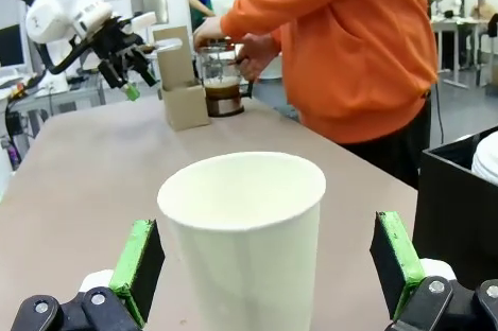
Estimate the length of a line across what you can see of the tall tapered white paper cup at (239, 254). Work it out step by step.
Real span ≈ 7.1 cm
Edges: (178, 254), (315, 254)
Span in the image = 315 − 178 = 137 px
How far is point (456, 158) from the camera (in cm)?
28.3
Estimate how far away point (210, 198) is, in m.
0.23
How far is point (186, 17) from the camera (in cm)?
660.9
